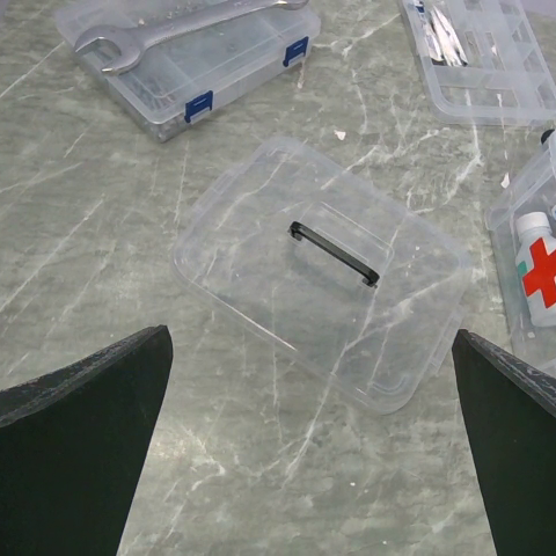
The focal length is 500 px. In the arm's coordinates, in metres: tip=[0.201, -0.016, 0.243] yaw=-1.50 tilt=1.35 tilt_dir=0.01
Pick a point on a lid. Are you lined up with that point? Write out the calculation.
Lid: at (276, 251)
Going straight down, the gripper lands at: (240, 446)
Offset right in the image ≈ 0.015 m
Offset up in the image ≈ 0.157 m
Image right, in the arm's axes = (cos(yaw), sin(yaw)) = (cos(-1.50), sin(-1.50)) = (0.071, -0.997)
Image up, in the arm's axes = (-sin(yaw), cos(yaw)) = (0.997, 0.071)
Move = offset right × image right + offset up × image up = 0.015 × (0.071, -0.997) + 0.157 × (0.997, 0.071) = (0.158, -0.004) m
Goal = tip + move = (0.201, -0.016) + (0.158, -0.004) = (0.359, -0.020) m
Length of the move = √(0.158² + (-0.004)²) = 0.158 m
Lined up (within 0.02 m)? 0.158 ≥ 0.02, so no
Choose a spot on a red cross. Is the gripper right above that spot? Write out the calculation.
Red cross: at (548, 263)
Going straight down, the gripper lands at: (240, 446)
Offset right in the image ≈ 0.235 m
Offset up in the image ≈ 0.148 m
Image right, in the arm's axes = (cos(yaw), sin(yaw)) = (cos(-1.50), sin(-1.50)) = (0.071, -0.997)
Image up, in the arm's axes = (-sin(yaw), cos(yaw)) = (0.997, 0.071)
Move = offset right × image right + offset up × image up = 0.235 × (0.071, -0.997) + 0.148 × (0.997, 0.071) = (0.164, -0.224) m
Goal = tip + move = (0.201, -0.016) + (0.164, -0.224) = (0.365, -0.240) m
Length of the move = √(0.164² + (-0.224)²) = 0.278 m
Lined up (within 0.02 m)? 0.278 ≥ 0.02, so no
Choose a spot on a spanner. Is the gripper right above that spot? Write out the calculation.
Spanner: at (132, 39)
Going straight down, the gripper lands at: (240, 446)
Offset right in the image ≈ -0.122 m
Offset up in the image ≈ 0.307 m
Image right, in the arm's axes = (cos(yaw), sin(yaw)) = (cos(-1.50), sin(-1.50)) = (0.071, -0.997)
Image up, in the arm's axes = (-sin(yaw), cos(yaw)) = (0.997, 0.071)
Move = offset right × image right + offset up × image up = -0.122 × (0.071, -0.997) + 0.307 × (0.997, 0.071) = (0.297, 0.143) m
Goal = tip + move = (0.201, -0.016) + (0.297, 0.143) = (0.498, 0.127) m
Length of the move = √(0.297² + 0.143²) = 0.330 m
Lined up (within 0.02 m)? 0.330 ≥ 0.02, so no
